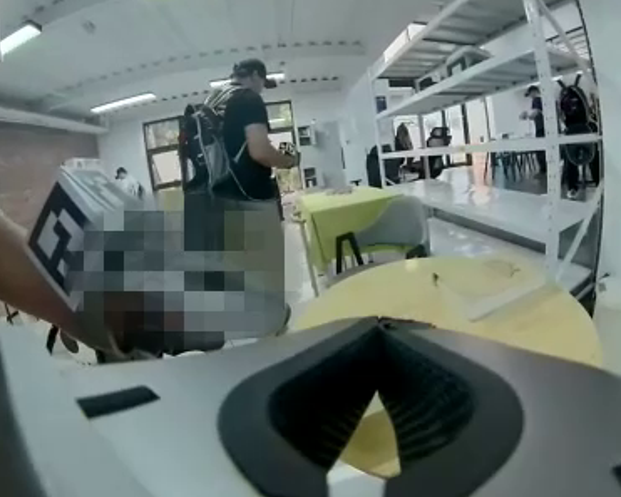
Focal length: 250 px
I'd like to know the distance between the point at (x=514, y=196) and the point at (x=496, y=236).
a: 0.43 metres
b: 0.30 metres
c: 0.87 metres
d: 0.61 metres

d

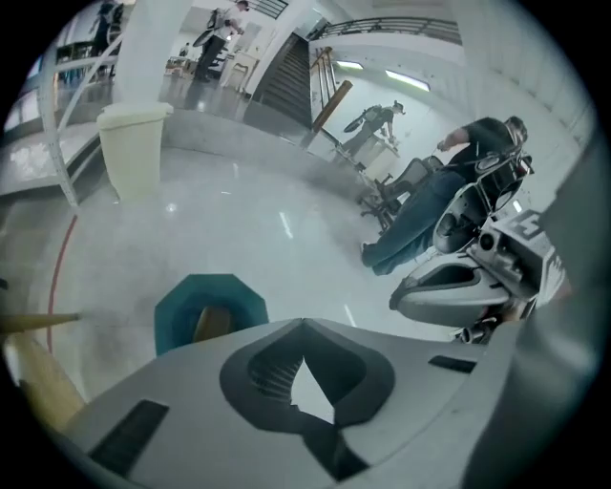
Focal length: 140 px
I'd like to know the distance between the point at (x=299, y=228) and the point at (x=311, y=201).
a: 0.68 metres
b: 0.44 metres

b

